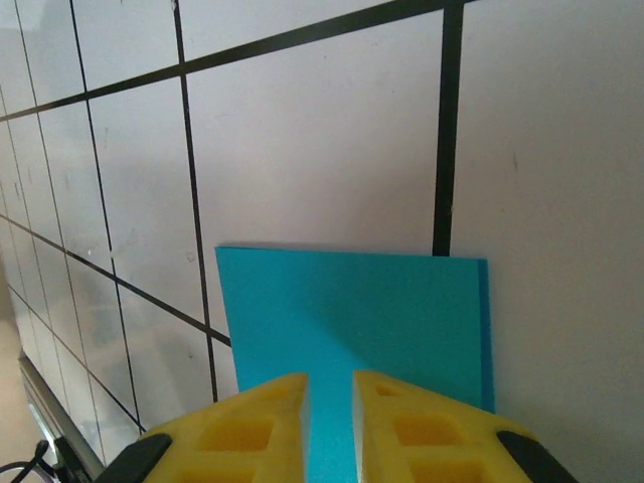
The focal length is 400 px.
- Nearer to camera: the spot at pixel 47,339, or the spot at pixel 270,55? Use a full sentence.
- In the comparison between the spot at pixel 47,339 and the spot at pixel 270,55, the closer to the camera is the spot at pixel 270,55.
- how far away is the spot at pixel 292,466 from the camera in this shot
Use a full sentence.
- The distance from the camera to the spot at pixel 292,466 is 6.2 cm.
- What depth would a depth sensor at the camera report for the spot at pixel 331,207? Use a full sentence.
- The spot at pixel 331,207 appears at a camera distance of 10.4 cm.
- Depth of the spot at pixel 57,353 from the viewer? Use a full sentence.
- Looking through the camera, the spot at pixel 57,353 is about 39.4 cm away.
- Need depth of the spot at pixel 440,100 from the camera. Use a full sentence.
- The spot at pixel 440,100 appears at a camera distance of 7.8 cm.
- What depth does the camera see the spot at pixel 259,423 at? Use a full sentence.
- The spot at pixel 259,423 lies at roughly 7.1 cm from the camera.
